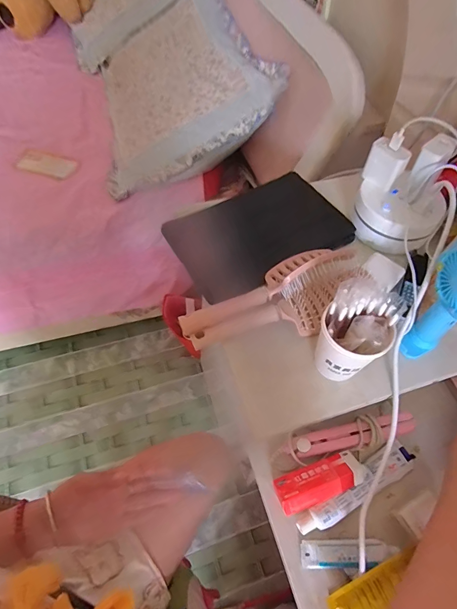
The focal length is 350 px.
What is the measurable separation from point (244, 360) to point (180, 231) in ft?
0.771

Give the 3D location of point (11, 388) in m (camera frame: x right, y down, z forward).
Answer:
(-0.696, 0.275, 1.148)

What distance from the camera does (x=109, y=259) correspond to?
1006mm

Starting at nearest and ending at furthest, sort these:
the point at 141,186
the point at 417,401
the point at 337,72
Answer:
the point at 417,401 → the point at 337,72 → the point at 141,186

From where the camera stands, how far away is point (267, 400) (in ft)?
1.310

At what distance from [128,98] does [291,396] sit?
1.095m

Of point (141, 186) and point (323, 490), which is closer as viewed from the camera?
point (323, 490)

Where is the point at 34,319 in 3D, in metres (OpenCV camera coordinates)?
(-0.560, 0.048, 1.046)

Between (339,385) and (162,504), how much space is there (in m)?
0.272

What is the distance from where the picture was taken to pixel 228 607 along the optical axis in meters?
0.817

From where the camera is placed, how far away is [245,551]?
0.900m

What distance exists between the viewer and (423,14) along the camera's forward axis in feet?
1.878

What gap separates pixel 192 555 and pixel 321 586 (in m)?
0.639

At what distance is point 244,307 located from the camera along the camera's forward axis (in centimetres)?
43.0

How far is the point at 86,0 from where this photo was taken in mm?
1408

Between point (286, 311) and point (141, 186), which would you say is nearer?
point (286, 311)

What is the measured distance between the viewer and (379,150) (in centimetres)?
49.1

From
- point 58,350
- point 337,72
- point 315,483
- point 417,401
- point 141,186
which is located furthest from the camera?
point 58,350

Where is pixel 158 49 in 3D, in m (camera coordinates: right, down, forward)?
(-0.202, -0.741, 1.106)

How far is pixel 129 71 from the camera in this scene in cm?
118.1

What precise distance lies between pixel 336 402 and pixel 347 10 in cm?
85.7

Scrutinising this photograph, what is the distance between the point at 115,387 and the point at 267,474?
2.733ft
